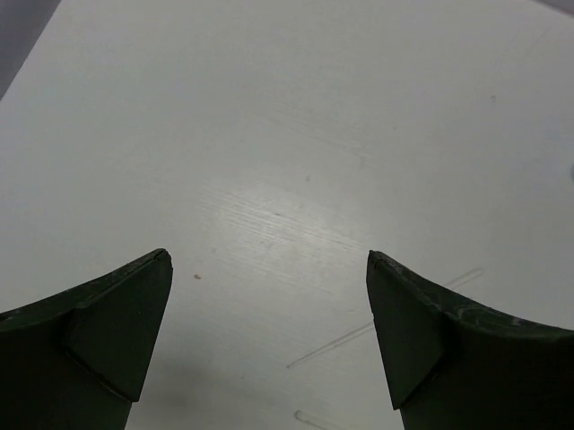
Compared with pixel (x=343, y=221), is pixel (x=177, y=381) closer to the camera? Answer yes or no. yes
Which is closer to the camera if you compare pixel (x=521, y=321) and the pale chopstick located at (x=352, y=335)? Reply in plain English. The nearer one is pixel (x=521, y=321).
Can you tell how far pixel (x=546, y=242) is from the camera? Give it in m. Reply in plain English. I'd estimate 0.400 m.
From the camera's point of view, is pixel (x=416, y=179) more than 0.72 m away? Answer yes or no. no
